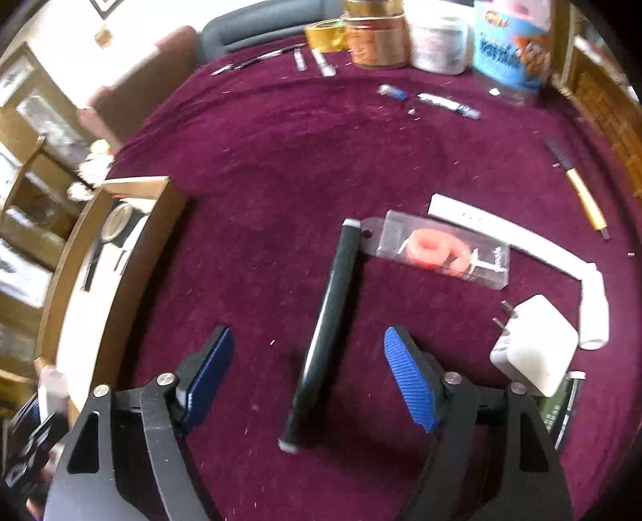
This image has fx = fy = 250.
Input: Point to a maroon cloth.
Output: <280, 159>
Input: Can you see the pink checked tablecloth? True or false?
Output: False
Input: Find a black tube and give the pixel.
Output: <326, 332>
